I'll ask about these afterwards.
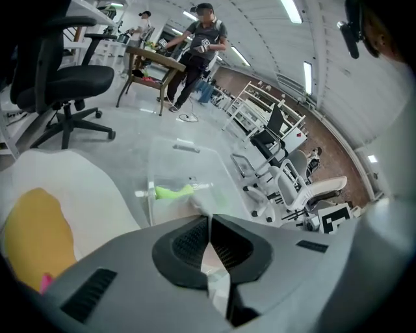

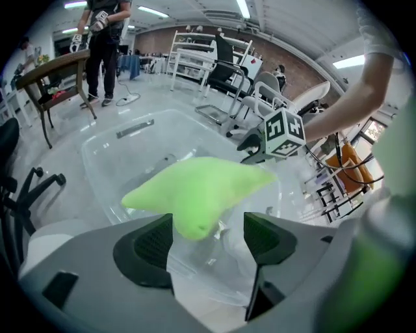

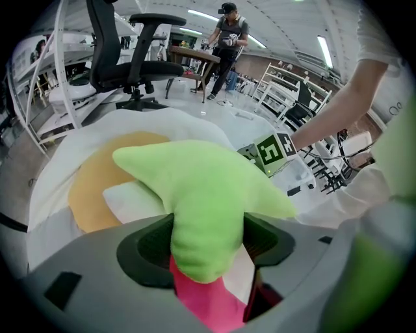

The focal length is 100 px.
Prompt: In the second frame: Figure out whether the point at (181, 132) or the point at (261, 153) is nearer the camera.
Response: the point at (261, 153)

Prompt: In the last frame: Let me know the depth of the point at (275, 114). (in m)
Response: 3.31 metres

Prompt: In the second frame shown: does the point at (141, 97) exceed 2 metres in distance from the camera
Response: no

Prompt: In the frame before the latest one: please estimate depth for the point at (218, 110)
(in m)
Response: 1.40 metres

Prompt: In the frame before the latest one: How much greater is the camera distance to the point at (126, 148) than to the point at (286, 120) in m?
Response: 0.18 metres

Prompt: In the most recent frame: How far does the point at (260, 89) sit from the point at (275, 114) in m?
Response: 1.52 metres

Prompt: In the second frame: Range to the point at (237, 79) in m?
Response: 2.49 metres

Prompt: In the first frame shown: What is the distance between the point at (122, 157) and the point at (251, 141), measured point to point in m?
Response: 1.39 metres

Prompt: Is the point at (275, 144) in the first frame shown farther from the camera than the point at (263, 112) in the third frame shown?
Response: yes

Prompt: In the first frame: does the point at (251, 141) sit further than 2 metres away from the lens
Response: no

